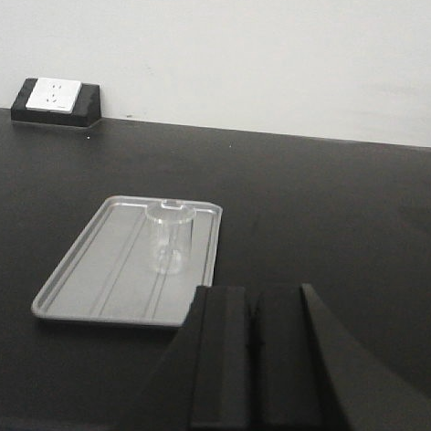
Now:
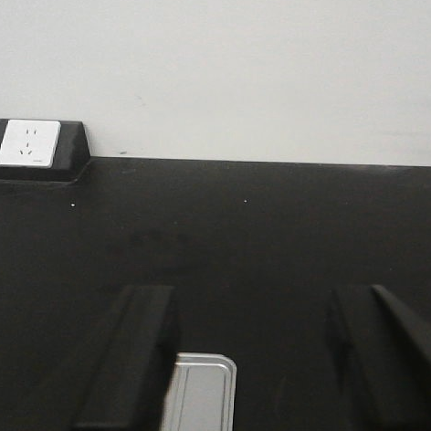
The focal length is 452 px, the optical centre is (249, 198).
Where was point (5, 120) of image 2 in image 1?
[35, 79]
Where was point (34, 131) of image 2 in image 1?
[59, 86]
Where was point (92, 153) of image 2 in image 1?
[103, 114]
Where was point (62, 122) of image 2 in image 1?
[82, 83]
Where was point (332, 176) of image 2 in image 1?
[302, 141]
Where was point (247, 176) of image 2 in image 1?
[232, 136]
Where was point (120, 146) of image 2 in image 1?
[128, 110]
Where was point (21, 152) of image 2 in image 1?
[47, 100]
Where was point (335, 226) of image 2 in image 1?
[302, 163]
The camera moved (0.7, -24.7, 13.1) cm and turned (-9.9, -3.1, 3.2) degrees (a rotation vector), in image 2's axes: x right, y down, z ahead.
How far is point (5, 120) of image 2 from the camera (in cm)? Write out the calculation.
In image 1: (35, 79)
Lens distortion: small
With the camera's turn undone = (35, 79) rotated by (9.9, 3.1, -3.2) degrees = (44, 7)
Shift in y = 7 - 120 = -113 px
Pixels from centre = 7 - 198 = -191 px
Depth = (focal length * move down - pixels from centre * move ahead) / shift = (452 * (-24.7) - (-191) * 13.1) / (-113) = (-11164.4 - (-2502.1)) / (-113) = -8662.3 / (-113) = 76.7 cm
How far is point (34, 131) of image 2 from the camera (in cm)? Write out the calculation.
In image 1: (59, 86)
Lens distortion: small
With the camera's turn undone = (59, 86) rotated by (9.9, 3.1, -3.2) degrees = (69, 13)
Shift in y = 13 - 131 = -118 px
Pixels from centre = 13 - 198 = -185 px
Depth = (focal length * move down - pixels from centre * move ahead) / shift = (452 * (-24.7) - (-185) * 13.1) / (-118) = (-11164.4 - (-2423.5)) / (-118) = -8740.9 / (-118) = 74.1 cm
